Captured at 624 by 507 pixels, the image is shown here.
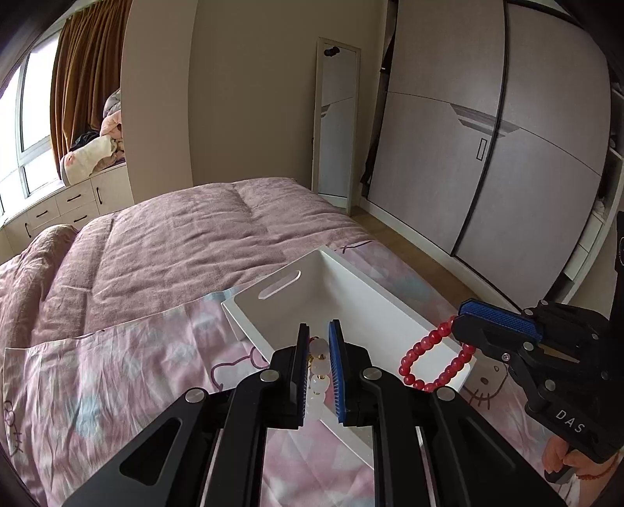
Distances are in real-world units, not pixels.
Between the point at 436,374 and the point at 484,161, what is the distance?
1.37m

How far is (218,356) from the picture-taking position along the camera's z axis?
1.092 feet

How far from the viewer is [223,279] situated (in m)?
0.45

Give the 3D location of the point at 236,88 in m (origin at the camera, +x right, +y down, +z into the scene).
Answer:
(-0.451, -1.049, 1.043)

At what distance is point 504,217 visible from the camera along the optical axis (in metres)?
1.07

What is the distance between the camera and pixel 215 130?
1137 mm

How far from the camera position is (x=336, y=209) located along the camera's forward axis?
2.286 ft

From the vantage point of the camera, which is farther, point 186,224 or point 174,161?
point 174,161

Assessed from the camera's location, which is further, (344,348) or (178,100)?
(178,100)

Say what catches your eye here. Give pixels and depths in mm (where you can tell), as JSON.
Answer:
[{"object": "white bead bracelet", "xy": [318, 369]}, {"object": "mirror", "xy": [334, 117]}, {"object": "white tray", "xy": [249, 298], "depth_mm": 330}]

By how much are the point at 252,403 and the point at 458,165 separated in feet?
5.31

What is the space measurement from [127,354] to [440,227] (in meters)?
1.73

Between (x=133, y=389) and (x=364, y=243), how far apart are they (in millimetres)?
544

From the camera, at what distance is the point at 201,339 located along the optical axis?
0.35 metres

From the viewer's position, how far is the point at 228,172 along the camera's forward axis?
134.7cm

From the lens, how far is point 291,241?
560 millimetres

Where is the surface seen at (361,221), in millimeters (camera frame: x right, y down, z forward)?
(385, -396, 1933)

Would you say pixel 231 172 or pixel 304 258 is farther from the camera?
pixel 231 172
